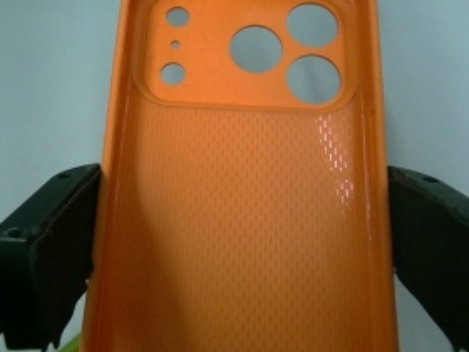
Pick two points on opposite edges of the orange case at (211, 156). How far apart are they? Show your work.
Physical size ≈ 6.6 cm
Endpoints: (104, 156), (383, 157)
Apparent size = sqrt((383 - 104)^2 + (157 - 156)^2) = 279 px
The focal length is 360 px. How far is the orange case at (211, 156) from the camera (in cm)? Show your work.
Depth = focal length * physical size / apparent size = 360 * 6.6 / 279 = 8.5 cm
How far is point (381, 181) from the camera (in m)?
0.084
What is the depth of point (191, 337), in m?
0.080
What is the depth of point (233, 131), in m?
0.093
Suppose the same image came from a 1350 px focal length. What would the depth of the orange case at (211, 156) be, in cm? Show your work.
Depth = focal length * physical size / apparent size = 1350 * 6.6 / 279 = 31.9 cm
